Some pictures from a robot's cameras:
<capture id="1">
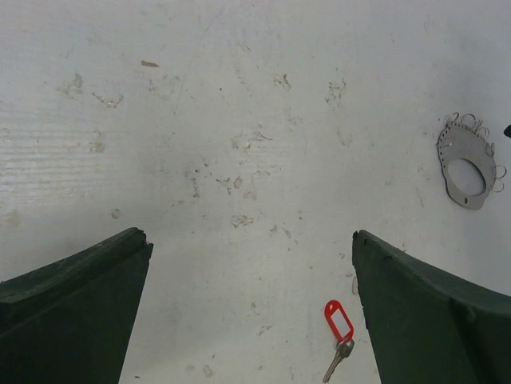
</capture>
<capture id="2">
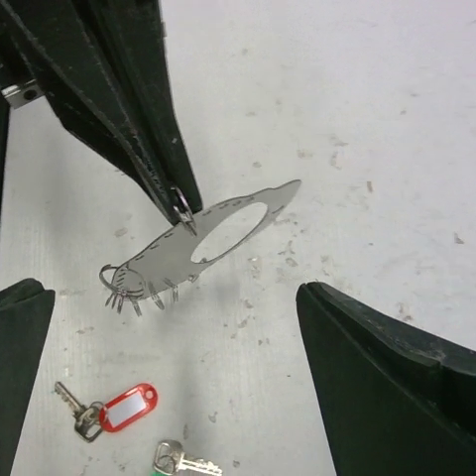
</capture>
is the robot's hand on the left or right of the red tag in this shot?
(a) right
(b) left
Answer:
a
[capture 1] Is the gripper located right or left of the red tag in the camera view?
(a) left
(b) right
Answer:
a
